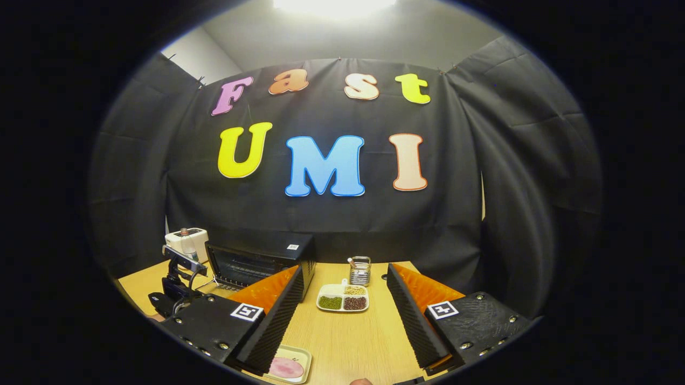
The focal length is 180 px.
What's the distance to the spot at pixel (469, 91) from the camera position in cm? Return JSON.
Answer:
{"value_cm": 63.7}
camera to the spot at pixel (441, 162) distance pls
[cm] Return JSON.
Answer:
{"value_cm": 71.9}
What depth would a depth sensor at the camera report for the spot at pixel (470, 115) in cm? Return JSON.
Answer:
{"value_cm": 67.2}
Which one is farther, camera-wise: the spot at pixel (324, 303) or the spot at pixel (219, 123)? Return JSON.
Answer:
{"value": "spot at pixel (219, 123)"}
Compute the depth of the spot at pixel (359, 174) in camera coordinates. [cm] Return JSON.
Answer:
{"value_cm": 72.0}
Let me know whether the spot at pixel (422, 246) is farther from the camera than 130 centimeters. Return JSON.
Answer:
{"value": false}
Between the spot at pixel (441, 162) and the spot at pixel (469, 91), how far is it in cm? Return JSON.
Answer:
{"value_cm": 58.7}
